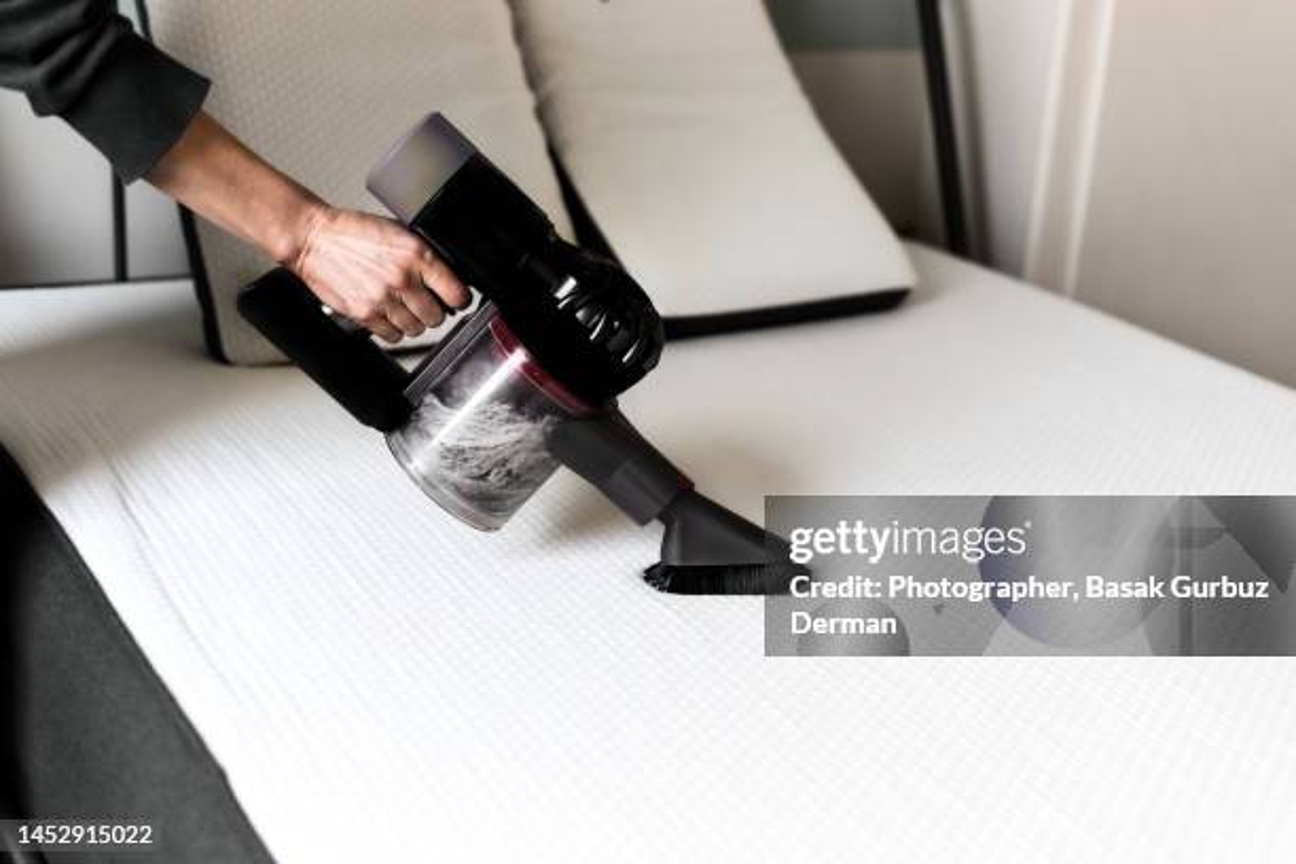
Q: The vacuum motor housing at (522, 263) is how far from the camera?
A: About 55.0 inches.
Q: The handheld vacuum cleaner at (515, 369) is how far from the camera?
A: About 56.0 inches.
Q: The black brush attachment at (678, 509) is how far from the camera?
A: About 58.4 inches.
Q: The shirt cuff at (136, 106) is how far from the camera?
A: About 57.1 inches.
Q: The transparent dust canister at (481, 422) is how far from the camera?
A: About 56.6 inches.
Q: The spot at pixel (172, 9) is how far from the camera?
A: About 68.2 inches.
